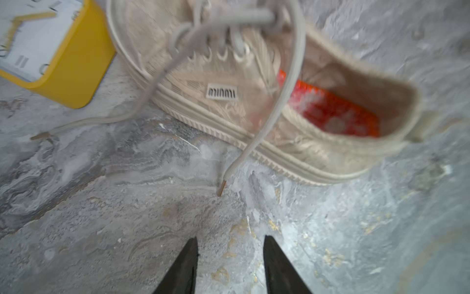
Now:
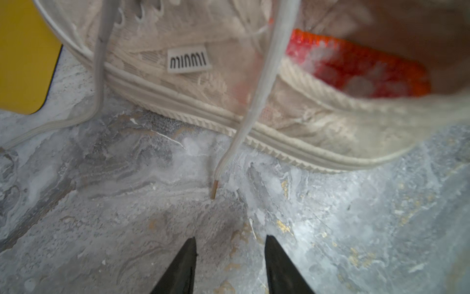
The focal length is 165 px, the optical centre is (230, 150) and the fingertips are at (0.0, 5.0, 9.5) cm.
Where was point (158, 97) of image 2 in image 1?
[191, 112]
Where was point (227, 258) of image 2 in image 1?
[225, 247]
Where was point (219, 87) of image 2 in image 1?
[240, 112]
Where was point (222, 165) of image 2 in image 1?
[230, 170]
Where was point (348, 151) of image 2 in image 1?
[323, 167]
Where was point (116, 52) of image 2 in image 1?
[168, 77]
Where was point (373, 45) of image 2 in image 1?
[347, 98]
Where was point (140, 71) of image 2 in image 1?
[183, 92]
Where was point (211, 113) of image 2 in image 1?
[230, 129]
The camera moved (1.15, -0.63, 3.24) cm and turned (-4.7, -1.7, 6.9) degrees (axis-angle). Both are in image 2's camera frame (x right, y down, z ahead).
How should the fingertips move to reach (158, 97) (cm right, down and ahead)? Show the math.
Same point in image 1: (191, 112)
Lens distortion: small
Without the rotation = (191, 112) rotated by (4.7, 1.7, -6.9) degrees = (190, 103)
Parallax in x = 190 - 158 = 32 px
Pixels from centre = 190 - 230 = -40 px
Depth = (focal length · move right - pixels from centre · move ahead) / parallax = (165 · 1.15 - (-40) · 3.24) / 32 = (189.75 - (-129.6)) / 32 = 319.35 / 32 = 10.0 cm
Right of the camera ≈ -4.4 cm
Down from the camera ≈ -3.0 cm
From the fingertips = (right, down, depth) - fingertips = (-4.4, -3.0, 10.0) - (0.0, 5.0, 9.5) = (-4.4, -8.0, 0.5) cm
If I closed now, would that point be between the fingertips? no
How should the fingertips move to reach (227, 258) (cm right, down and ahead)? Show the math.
Same point in image 1: (225, 247)
Lens distortion: small
Without the rotation = (225, 247) rotated by (4.7, 1.7, -6.9) degrees = (240, 229)
Parallax in y = 229 - 258 = -29 px
Pixels from centre = 229 - 150 = 79 px
Depth = (focal length · move down - pixels from centre · move ahead) / parallax = (165 · (-0.63) - 79 · 3.24) / (-29) = (-103.95 - 255.96) / (-29) = -359.91 / (-29) = 12.4 cm
Right of the camera ≈ -0.2 cm
Down from the camera ≈ 7.6 cm
From the fingertips = (right, down, depth) - fingertips = (-0.2, 7.6, 12.4) - (0.0, 5.0, 9.5) = (-0.2, 2.6, 2.9) cm
If I closed now, would that point be between the fingertips? no
